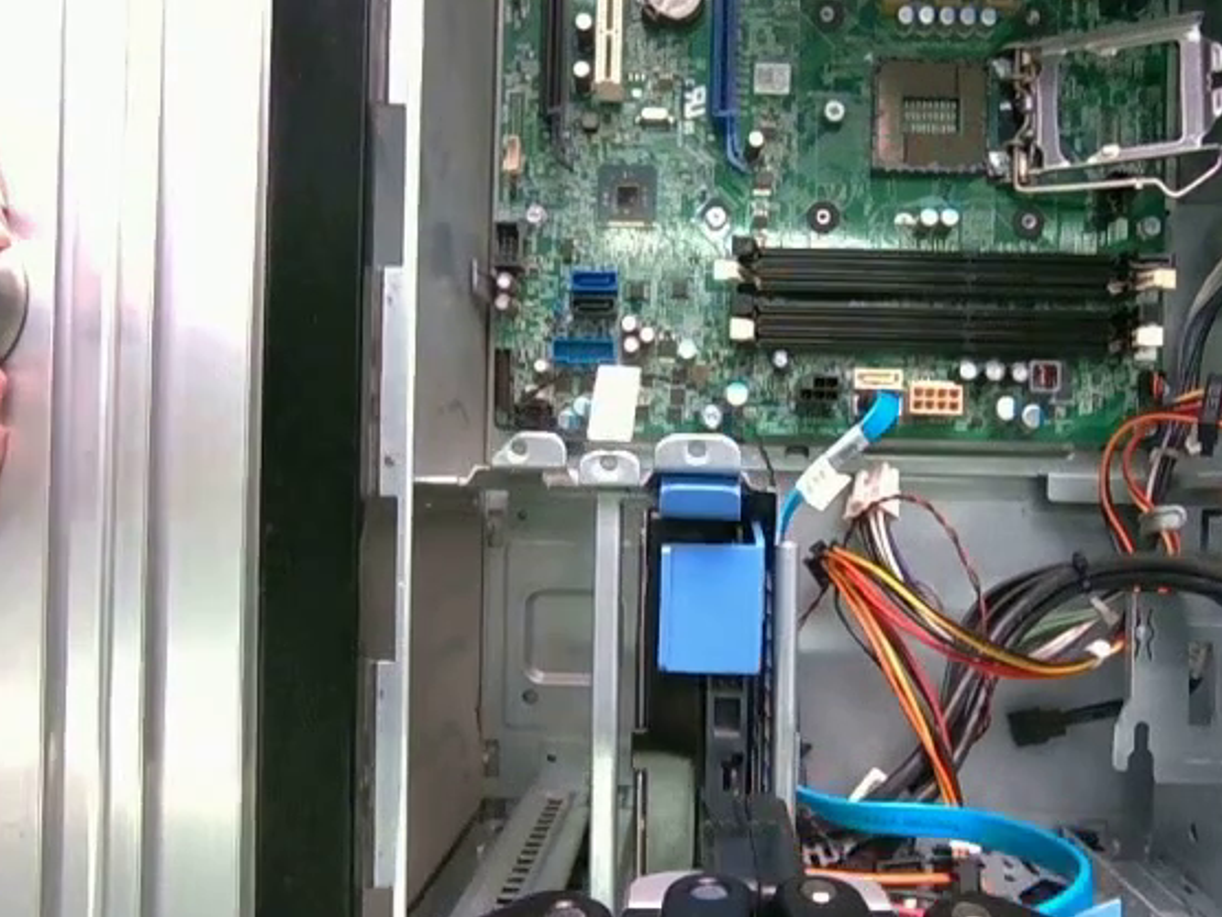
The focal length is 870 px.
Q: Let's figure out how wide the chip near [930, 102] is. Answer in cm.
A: Probably around 3.9 cm.
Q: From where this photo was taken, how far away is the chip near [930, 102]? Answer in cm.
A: That's 31.6 cm.
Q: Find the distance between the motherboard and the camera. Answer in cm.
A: Close to 31.8 cm.
